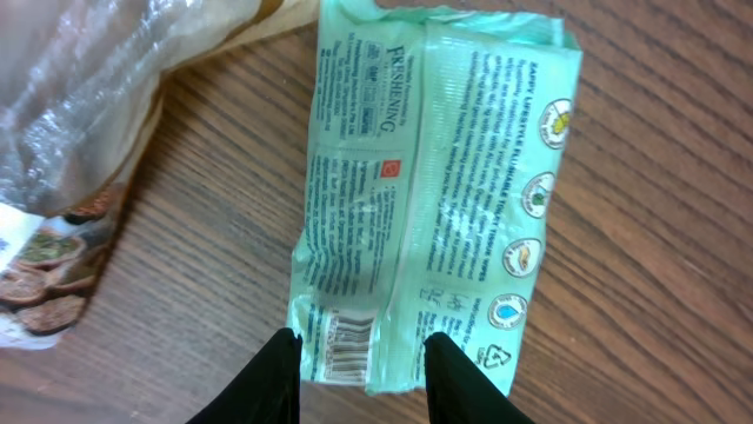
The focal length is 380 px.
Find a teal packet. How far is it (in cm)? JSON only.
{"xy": [445, 93], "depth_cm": 9.0}
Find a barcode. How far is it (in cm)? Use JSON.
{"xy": [348, 337], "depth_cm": 11.6}
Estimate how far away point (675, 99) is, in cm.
12.5
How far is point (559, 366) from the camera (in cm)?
14.6
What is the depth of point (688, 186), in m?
0.132
